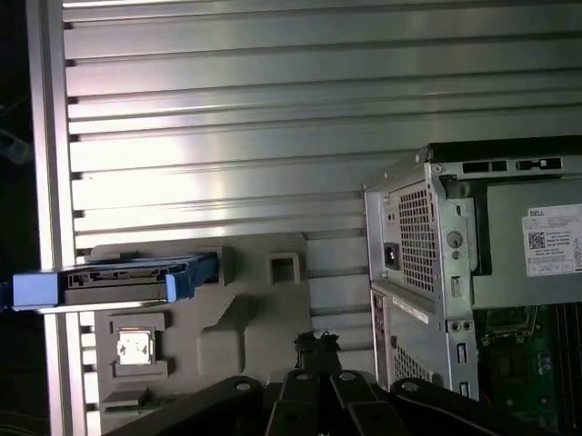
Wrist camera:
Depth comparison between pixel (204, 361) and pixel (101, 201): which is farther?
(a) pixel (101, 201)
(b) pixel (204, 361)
a
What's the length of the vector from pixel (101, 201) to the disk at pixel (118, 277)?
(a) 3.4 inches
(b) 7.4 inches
b
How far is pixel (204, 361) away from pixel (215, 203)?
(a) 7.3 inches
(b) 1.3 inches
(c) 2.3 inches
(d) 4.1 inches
a
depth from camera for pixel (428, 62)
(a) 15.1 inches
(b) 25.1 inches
a
